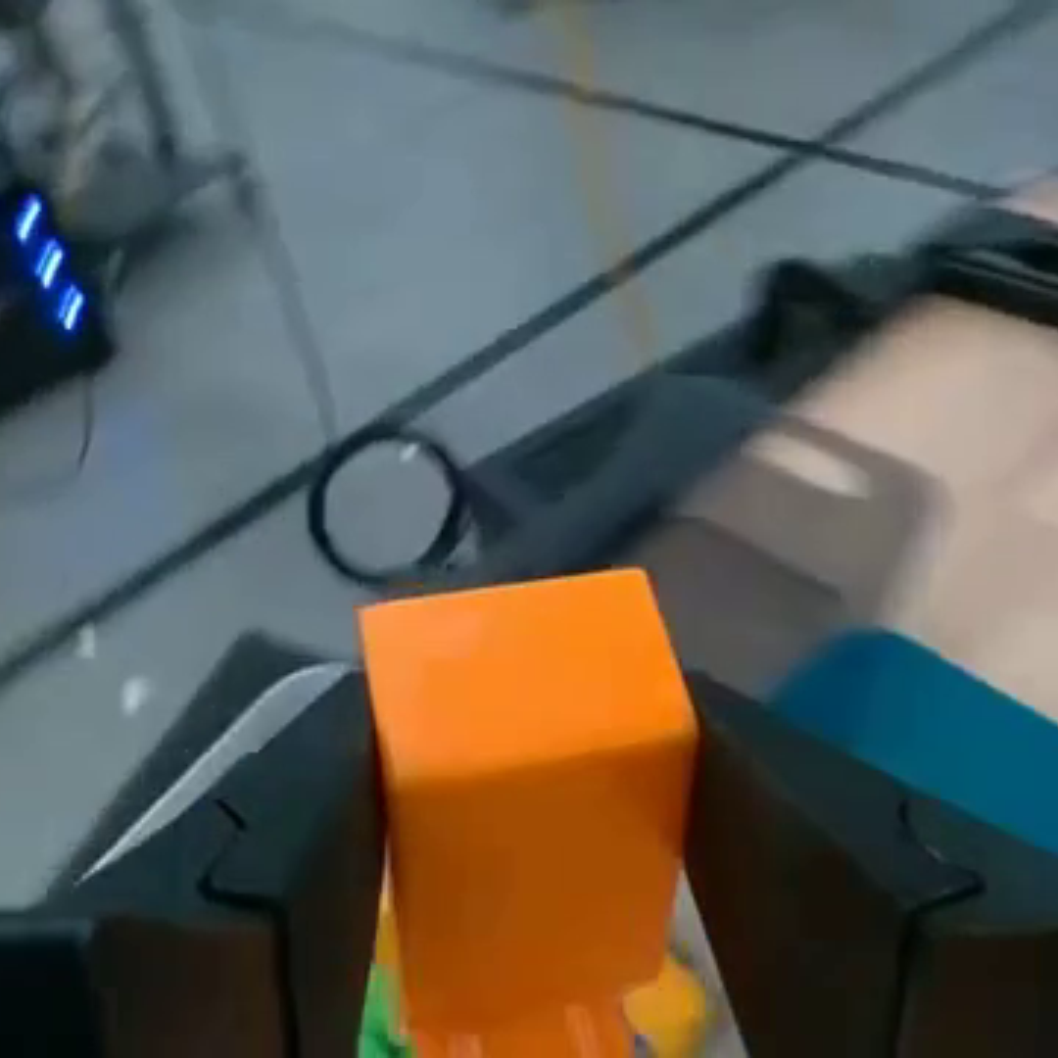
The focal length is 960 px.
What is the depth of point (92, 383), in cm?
234.2
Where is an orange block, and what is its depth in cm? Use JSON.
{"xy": [530, 703], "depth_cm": 9.3}
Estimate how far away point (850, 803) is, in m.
0.07
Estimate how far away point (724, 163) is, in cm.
257.6
